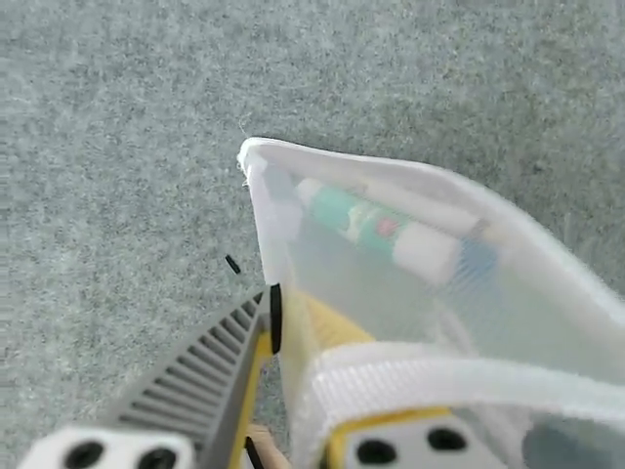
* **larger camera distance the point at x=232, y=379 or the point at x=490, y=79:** the point at x=490, y=79
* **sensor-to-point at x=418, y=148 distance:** 27.9 cm
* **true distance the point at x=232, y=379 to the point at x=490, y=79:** 26.6 cm
